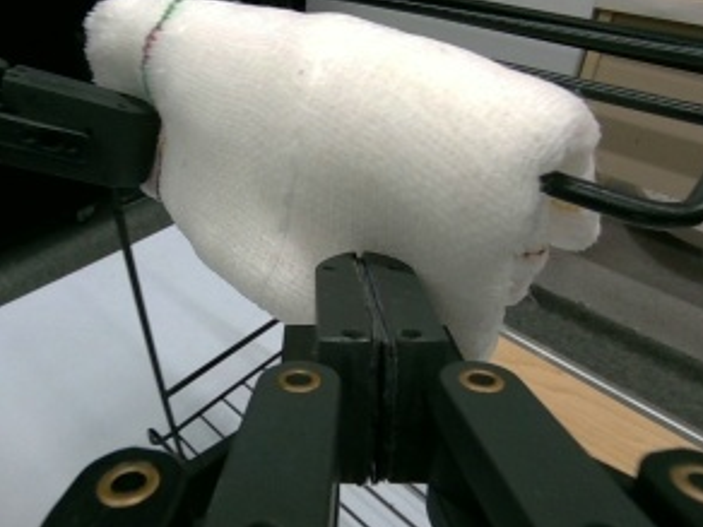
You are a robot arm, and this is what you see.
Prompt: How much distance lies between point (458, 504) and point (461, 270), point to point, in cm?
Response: 5.0 cm.

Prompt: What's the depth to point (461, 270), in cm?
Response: 10.8 cm.

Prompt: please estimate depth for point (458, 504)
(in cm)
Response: 6.9 cm.

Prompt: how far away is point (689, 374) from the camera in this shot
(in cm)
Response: 124.4 cm.

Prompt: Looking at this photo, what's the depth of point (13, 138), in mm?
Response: 125 mm.

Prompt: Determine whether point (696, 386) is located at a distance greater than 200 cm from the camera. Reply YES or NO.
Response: NO.

